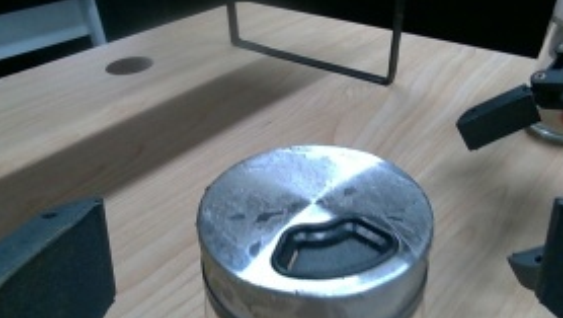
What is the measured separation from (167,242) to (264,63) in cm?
28.0

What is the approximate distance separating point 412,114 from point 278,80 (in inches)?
5.45

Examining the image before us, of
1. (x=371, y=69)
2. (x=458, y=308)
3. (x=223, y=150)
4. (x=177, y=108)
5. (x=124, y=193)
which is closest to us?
(x=458, y=308)

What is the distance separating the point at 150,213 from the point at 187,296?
0.08 meters

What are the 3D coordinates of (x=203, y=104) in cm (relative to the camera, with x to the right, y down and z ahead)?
(-7.1, -4.9, 40.3)

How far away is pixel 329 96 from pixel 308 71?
0.06m

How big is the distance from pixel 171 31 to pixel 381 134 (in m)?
0.37

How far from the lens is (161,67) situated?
0.48 meters

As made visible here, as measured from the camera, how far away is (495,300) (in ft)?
0.70

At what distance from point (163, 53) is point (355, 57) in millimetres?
223

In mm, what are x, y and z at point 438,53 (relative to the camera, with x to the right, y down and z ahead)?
(175, -117, 498)

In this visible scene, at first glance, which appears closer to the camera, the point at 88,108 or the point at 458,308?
the point at 458,308

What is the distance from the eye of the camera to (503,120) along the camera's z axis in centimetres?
26.3

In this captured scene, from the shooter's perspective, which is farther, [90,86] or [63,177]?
[90,86]

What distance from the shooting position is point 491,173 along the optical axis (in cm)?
30.1

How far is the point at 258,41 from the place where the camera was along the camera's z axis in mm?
543

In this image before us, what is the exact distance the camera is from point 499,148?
0.33m

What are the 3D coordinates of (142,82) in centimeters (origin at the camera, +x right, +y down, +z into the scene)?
(-14.1, -7.8, 44.9)

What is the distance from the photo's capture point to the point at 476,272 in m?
0.23

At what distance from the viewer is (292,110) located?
0.39 metres

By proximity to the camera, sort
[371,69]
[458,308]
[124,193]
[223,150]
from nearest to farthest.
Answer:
[458,308] < [124,193] < [223,150] < [371,69]

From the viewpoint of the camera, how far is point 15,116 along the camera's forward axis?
1.302ft

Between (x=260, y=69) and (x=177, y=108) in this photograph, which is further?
(x=260, y=69)
